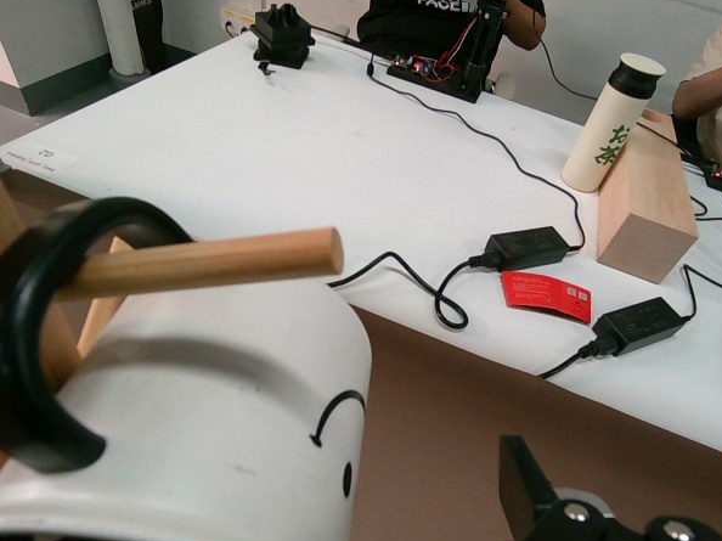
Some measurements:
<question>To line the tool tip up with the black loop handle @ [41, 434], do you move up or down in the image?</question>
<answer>up</answer>
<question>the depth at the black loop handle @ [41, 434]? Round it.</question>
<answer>about 9 cm</answer>
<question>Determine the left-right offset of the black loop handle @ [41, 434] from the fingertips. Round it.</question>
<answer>left: 6 cm</answer>
